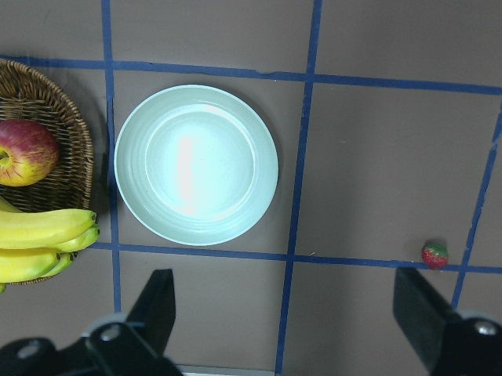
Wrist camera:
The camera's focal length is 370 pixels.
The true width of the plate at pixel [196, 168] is 19.6 cm.
